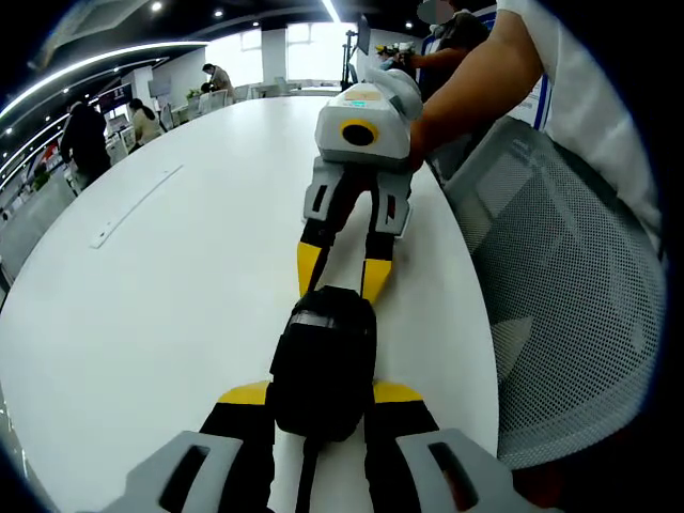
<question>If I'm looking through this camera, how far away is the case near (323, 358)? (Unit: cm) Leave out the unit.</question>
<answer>8.9</answer>
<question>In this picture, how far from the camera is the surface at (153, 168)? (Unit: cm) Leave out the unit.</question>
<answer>44.4</answer>
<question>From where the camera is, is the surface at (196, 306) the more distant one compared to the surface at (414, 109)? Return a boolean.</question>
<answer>True</answer>
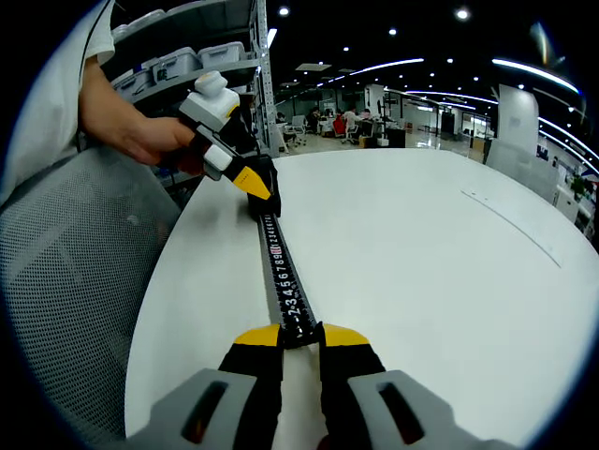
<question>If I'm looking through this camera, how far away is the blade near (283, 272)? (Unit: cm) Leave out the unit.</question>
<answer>17.5</answer>
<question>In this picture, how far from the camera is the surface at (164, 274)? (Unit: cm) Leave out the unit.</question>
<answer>19.7</answer>
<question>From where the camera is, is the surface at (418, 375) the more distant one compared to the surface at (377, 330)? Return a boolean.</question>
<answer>False</answer>
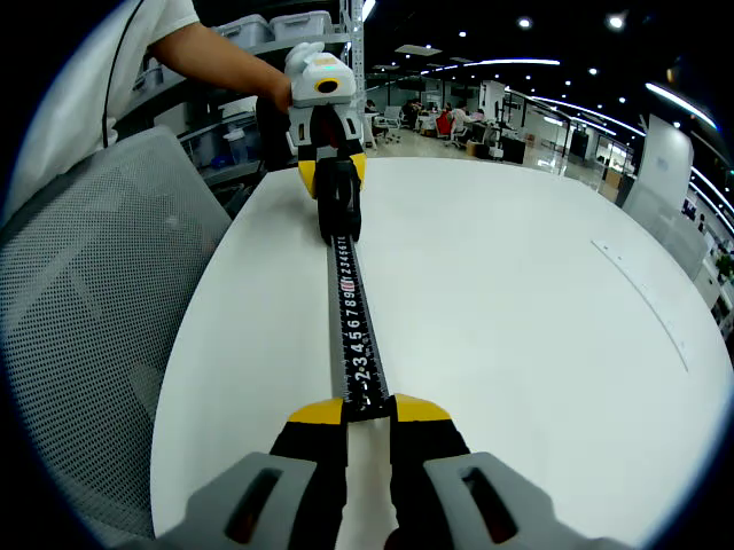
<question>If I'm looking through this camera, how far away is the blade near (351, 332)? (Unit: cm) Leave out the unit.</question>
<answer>15.9</answer>
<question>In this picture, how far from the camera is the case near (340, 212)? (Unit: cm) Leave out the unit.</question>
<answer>23.7</answer>
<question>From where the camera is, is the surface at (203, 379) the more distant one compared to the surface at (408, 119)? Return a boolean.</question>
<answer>False</answer>
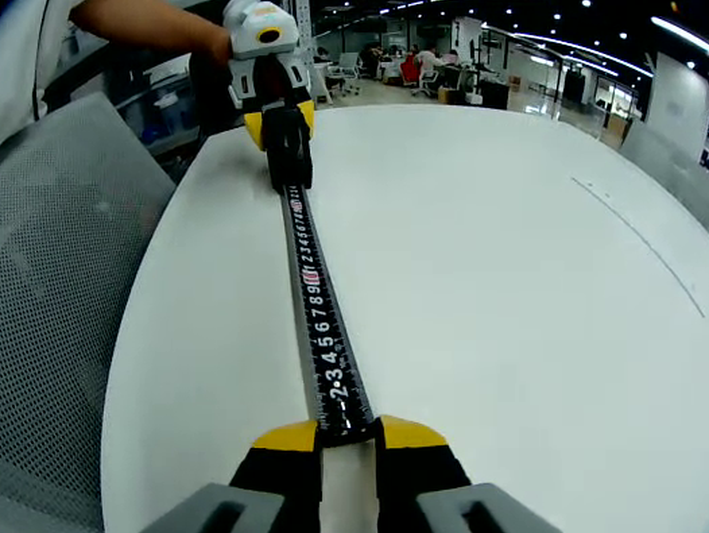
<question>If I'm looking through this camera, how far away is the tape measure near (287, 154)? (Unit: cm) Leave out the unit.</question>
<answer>26.3</answer>
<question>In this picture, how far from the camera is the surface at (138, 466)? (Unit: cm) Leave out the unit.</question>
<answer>9.6</answer>
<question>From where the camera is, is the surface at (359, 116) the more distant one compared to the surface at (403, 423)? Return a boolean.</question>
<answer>True</answer>
